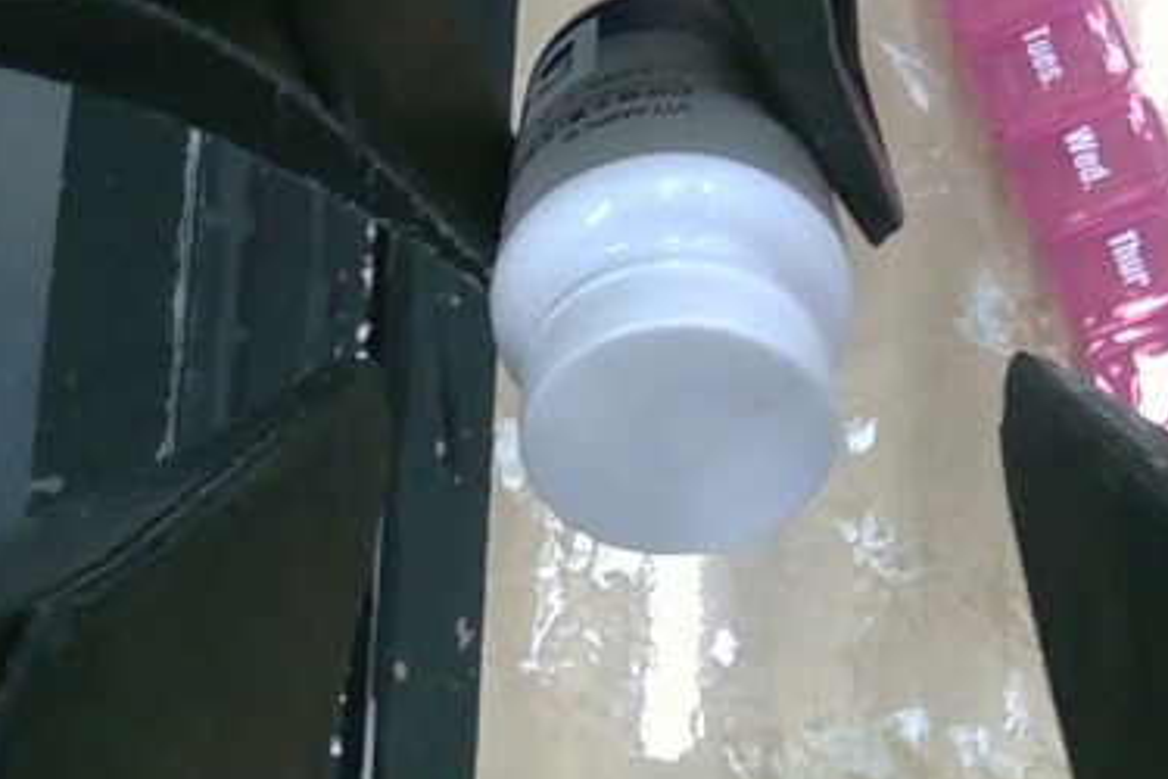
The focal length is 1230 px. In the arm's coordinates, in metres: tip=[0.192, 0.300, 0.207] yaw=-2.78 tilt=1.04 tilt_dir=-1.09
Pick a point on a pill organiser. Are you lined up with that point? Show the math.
Pill organiser: pixel (1101, 151)
Where the gripper would land if it went straight down: (692, 384)
Offset right in the picture ≈ 0.069 m
Offset up in the picture ≈ 0.064 m
Picture right, in the arm's axes = (cos(yaw), sin(yaw)) = (cos(-2.78), sin(-2.78)) = (-0.935, -0.354)
Picture up, in the arm's axes = (-sin(yaw), cos(yaw)) = (0.354, -0.935)
Move = offset right * picture right + offset up * picture up = 0.069 * (-0.935, -0.354) + 0.064 * (0.354, -0.935) = (-0.042, -0.084) m
Goal = tip + move = (0.192, 0.300) + (-0.042, -0.084) = (0.150, 0.216) m
Length of the move = sqrt((-0.042)^2 + (-0.084)^2) = 0.094 m
Lined up (within 0.02 m)? 0.094 >= 0.02, so no
